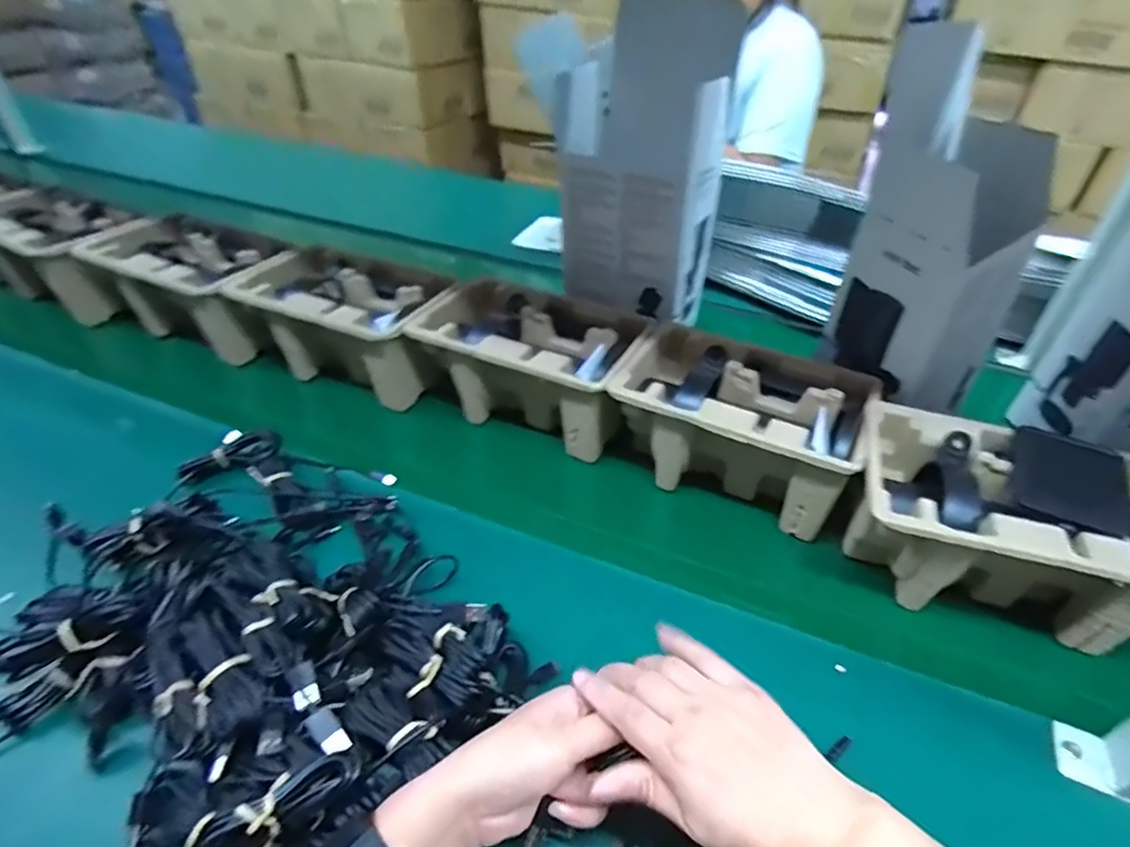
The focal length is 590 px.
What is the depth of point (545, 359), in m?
0.59
